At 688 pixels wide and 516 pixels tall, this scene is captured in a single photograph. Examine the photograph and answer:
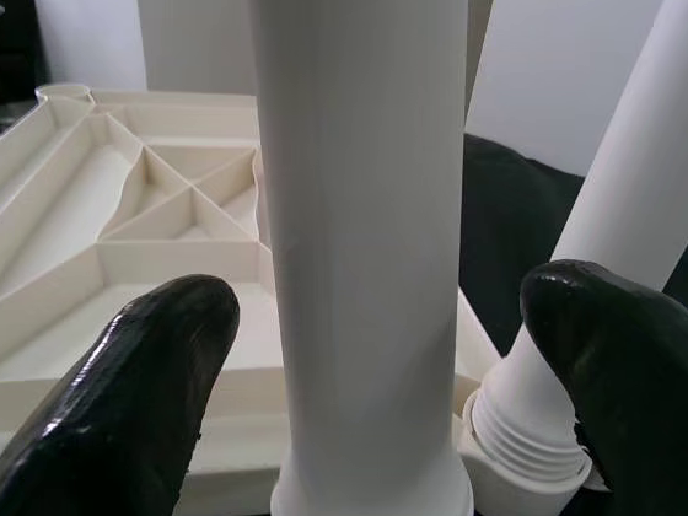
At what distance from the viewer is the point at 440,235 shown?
0.091 meters

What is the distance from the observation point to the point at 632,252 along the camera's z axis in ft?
0.495

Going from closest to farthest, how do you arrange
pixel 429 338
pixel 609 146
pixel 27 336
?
pixel 429 338
pixel 609 146
pixel 27 336

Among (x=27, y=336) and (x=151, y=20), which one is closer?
(x=27, y=336)

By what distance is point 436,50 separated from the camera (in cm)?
7.9

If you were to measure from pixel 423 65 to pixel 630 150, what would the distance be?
0.096 metres

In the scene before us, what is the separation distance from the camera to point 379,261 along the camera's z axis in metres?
0.088

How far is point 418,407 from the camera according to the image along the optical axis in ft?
0.332

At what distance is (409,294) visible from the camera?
92 millimetres

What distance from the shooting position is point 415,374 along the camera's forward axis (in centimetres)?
9.7

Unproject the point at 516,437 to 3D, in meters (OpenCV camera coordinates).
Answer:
(0.062, 0.064, 0.180)

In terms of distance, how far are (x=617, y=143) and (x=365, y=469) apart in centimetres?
11.8

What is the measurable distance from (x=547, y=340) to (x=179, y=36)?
0.937 metres

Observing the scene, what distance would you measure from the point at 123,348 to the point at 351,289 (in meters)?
0.039

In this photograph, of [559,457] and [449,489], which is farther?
[559,457]

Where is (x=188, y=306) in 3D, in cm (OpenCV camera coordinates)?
(-2.6, 0.8, 8.3)

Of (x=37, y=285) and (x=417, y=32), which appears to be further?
(x=37, y=285)

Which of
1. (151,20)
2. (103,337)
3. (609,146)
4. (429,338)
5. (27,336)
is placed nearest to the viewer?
(103,337)

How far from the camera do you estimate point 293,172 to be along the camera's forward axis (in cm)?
8.6

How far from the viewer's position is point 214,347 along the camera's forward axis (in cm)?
8.8

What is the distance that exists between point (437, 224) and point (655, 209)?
0.092 m

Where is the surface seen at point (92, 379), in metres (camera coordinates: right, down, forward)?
(-0.031, 0.015, 0.062)

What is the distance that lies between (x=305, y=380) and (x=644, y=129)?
0.387 feet
